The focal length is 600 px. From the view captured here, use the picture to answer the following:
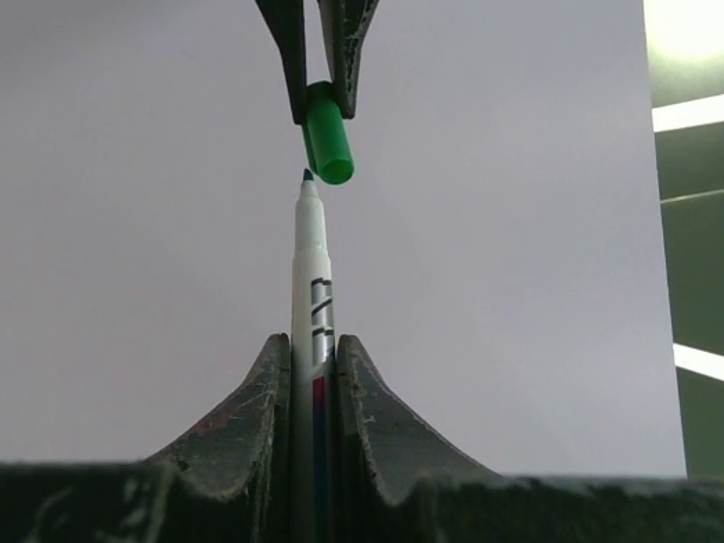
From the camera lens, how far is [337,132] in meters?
0.185

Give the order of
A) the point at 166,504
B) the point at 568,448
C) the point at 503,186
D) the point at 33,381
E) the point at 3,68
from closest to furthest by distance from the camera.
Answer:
the point at 166,504
the point at 3,68
the point at 33,381
the point at 503,186
the point at 568,448

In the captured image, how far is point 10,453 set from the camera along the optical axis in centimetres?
67.0

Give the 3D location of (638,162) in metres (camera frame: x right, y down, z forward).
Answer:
(0.378, -0.149, 0.830)

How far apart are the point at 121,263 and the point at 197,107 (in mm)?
201

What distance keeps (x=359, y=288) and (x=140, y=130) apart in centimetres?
32.0

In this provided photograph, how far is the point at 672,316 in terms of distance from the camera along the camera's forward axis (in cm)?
87.1

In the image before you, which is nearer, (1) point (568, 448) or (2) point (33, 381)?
(2) point (33, 381)

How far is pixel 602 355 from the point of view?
2.789 feet

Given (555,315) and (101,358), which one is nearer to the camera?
(101,358)

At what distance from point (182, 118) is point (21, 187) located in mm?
194

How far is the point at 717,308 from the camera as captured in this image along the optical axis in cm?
97.6

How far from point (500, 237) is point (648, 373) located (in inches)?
12.09

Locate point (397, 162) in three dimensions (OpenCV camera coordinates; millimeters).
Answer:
(44, -136, 748)

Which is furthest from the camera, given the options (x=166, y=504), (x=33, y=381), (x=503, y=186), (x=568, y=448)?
(x=568, y=448)

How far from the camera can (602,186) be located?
0.821 m

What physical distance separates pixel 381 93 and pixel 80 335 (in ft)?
1.504

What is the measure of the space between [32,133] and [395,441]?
2.279ft

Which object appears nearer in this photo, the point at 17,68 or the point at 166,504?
the point at 166,504

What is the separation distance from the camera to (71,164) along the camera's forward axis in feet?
2.148

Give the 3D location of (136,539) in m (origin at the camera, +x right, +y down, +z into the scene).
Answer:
(-0.012, 0.014, 0.031)

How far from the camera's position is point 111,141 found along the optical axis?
0.663 metres

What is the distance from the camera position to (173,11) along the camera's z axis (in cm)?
66.4
